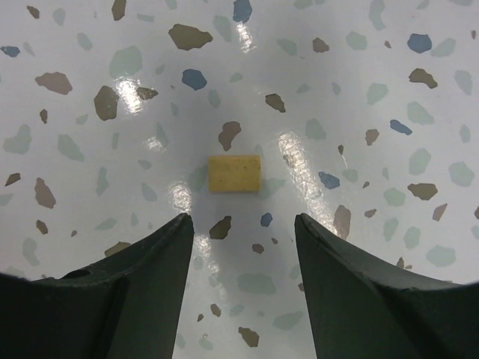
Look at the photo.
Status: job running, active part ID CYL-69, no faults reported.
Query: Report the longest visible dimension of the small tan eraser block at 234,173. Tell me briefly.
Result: Approximately 0.033 m.
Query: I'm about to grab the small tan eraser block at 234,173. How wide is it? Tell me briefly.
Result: roughly 0.022 m
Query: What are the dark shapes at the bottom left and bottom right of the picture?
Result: Your gripper fingers
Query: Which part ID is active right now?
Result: CYL-69
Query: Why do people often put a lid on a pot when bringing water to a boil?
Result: The lid traps heat, so the water boils sooner.
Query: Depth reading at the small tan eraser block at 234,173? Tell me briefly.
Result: 0.181 m, roughly.
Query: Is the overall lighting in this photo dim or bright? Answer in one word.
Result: Dim
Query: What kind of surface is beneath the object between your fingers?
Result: A speckled, terrazzo-patterned surface
